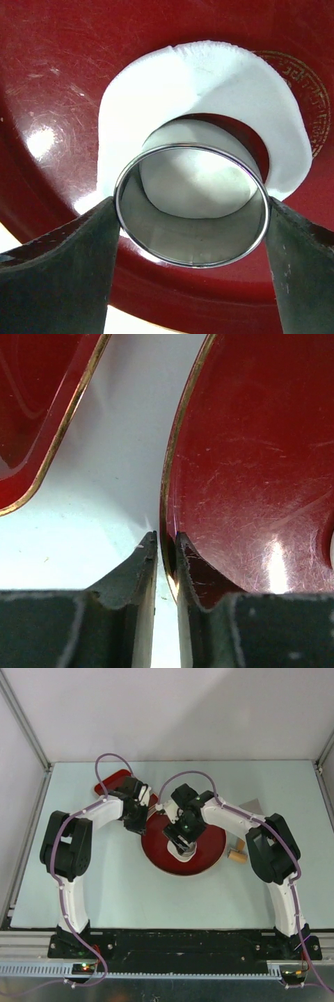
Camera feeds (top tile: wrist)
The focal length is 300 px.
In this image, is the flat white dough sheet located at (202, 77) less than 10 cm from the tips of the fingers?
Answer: yes
